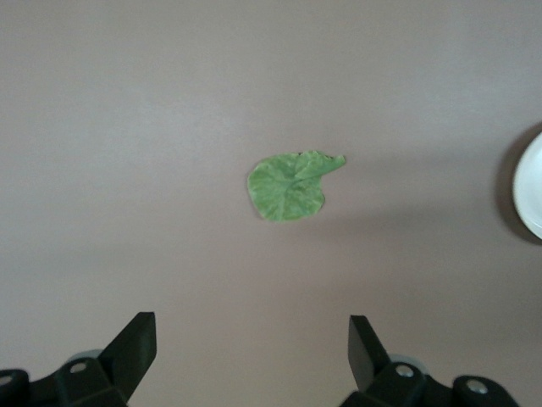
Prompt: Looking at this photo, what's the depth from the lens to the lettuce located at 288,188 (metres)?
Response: 0.505 m

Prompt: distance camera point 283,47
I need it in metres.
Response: 0.472 m

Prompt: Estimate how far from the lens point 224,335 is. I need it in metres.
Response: 0.553 m

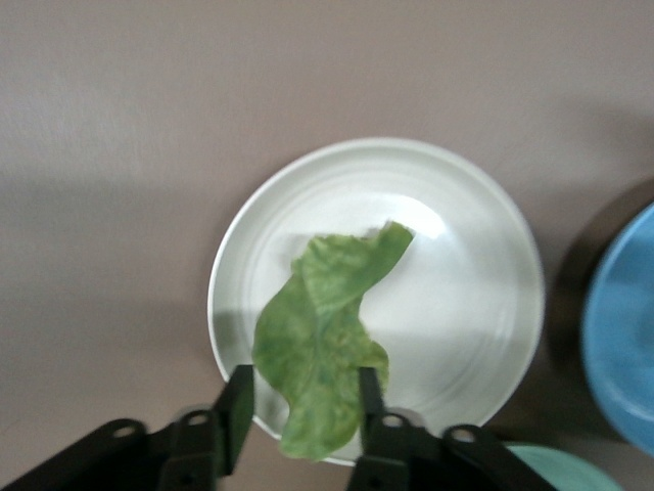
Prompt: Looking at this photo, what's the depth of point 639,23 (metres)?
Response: 0.243 m

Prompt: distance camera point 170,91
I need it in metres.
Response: 0.235 m

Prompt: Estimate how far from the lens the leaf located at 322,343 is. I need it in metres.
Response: 0.195 m

